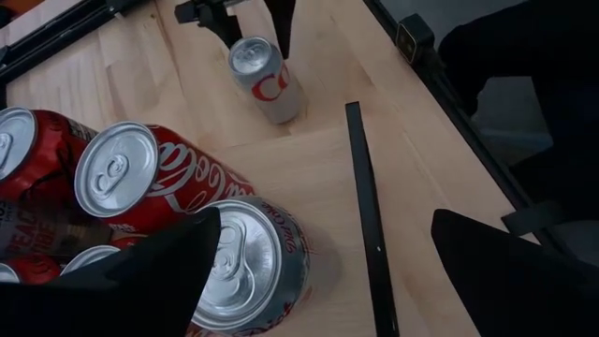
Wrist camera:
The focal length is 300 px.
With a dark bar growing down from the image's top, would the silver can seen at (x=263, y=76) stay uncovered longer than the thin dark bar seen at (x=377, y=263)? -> no
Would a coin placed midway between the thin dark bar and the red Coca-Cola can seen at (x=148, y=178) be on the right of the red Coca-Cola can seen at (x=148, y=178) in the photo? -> yes
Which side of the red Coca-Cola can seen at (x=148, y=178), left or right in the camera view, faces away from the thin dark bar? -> left
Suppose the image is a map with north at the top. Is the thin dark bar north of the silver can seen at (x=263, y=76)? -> no
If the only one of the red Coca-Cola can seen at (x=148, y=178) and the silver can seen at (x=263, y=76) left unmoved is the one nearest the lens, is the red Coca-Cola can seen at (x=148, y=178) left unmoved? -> yes
